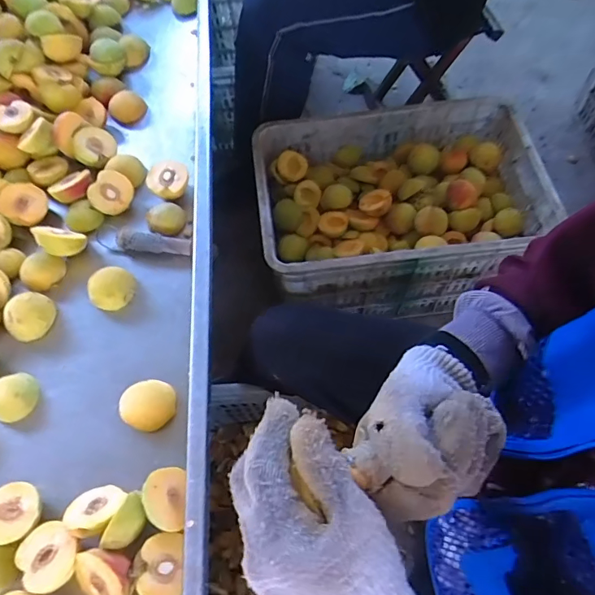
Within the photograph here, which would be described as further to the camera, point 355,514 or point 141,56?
point 141,56

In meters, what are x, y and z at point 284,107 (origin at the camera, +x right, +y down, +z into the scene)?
(-0.033, -0.469, 1.148)

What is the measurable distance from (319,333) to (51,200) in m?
0.474

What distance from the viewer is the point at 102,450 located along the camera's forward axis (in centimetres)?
56.3

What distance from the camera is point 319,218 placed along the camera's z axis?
37.35 inches

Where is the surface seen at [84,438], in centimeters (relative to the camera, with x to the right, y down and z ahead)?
(-26.3, 17.4, 57.3)

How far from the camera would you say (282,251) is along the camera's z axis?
3.075 feet

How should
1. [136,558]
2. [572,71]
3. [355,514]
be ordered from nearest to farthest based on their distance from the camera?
[355,514] → [136,558] → [572,71]

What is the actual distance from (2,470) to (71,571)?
165 mm

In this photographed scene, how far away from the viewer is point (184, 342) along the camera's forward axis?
0.614 m

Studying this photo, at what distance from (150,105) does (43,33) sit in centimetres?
20.9

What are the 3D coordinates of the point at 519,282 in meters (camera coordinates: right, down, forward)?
(0.183, -0.012, 0.382)

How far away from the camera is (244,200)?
1.143 meters

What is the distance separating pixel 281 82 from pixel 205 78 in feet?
0.999

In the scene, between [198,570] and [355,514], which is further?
[198,570]

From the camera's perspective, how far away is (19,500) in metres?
0.516

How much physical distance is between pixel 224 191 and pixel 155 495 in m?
0.787

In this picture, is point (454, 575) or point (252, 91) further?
point (252, 91)

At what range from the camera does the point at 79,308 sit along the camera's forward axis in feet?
2.153

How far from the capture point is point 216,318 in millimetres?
1075

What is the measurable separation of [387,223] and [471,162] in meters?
0.215

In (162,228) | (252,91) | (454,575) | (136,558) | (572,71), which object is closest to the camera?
(454,575)

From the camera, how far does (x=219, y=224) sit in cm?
104.6
